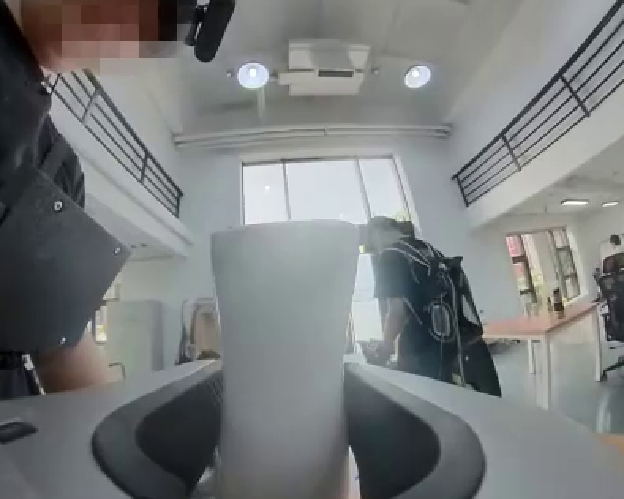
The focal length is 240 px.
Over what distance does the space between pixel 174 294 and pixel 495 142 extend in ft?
27.543

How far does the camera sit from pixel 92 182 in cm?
208.4

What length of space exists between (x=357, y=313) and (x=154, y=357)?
476.1 centimetres

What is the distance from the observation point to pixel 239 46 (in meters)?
4.377

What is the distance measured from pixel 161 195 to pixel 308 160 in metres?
4.064

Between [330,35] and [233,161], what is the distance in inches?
161.44

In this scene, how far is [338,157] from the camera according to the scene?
6733 mm

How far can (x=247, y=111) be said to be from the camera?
5.975m

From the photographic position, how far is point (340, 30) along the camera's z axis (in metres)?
4.440

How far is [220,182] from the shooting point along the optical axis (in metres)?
5.752

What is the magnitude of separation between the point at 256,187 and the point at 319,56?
3.585 m

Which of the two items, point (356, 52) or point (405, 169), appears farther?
point (405, 169)

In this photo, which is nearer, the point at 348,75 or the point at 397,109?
the point at 348,75

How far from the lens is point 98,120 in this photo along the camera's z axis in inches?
92.54

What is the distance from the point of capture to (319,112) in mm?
6019

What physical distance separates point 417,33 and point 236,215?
662.0cm

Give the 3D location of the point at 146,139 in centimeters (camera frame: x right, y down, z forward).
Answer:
(-342.3, -229.1, 397.7)

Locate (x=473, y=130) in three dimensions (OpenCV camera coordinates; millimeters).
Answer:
(4426, -3158, 5437)

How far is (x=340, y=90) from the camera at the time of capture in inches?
204.47

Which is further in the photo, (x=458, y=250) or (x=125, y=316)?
(x=458, y=250)

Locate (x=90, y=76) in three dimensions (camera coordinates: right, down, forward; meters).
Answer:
(-2.949, -2.353, 1.957)
